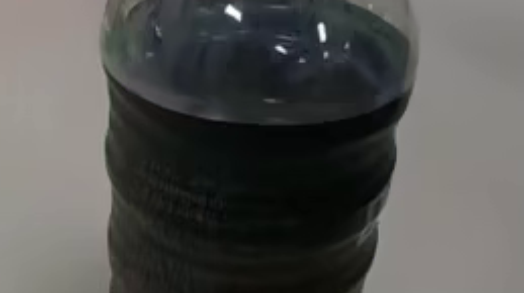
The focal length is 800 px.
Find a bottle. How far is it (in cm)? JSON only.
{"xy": [255, 122], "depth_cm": 15.1}
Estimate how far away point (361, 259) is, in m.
0.191
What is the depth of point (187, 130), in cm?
15.4
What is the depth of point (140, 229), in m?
0.180
